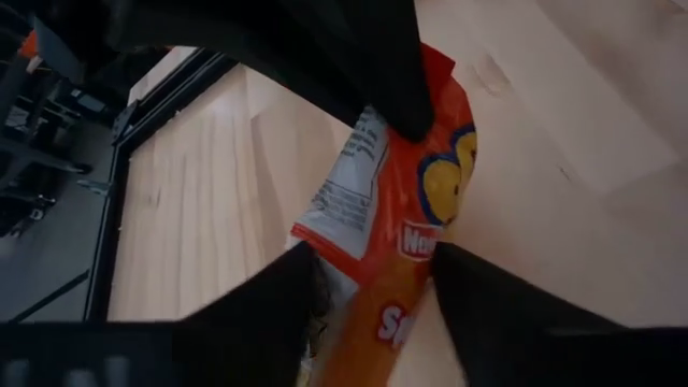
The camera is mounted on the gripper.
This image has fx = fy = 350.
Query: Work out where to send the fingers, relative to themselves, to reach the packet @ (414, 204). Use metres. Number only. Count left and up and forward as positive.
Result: -0.008, 0.021, -0.009
